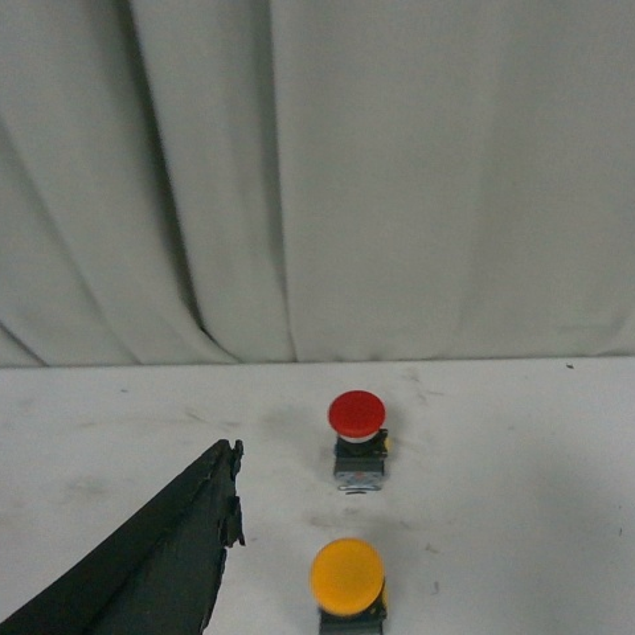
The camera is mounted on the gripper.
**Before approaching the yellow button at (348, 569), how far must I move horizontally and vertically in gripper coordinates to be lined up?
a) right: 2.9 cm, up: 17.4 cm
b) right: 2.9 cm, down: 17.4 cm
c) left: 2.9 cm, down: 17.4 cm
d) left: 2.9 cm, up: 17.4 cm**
c) left: 2.9 cm, down: 17.4 cm

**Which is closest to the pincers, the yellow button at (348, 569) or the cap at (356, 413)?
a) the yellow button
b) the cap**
a) the yellow button

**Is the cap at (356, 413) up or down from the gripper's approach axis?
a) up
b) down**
b) down

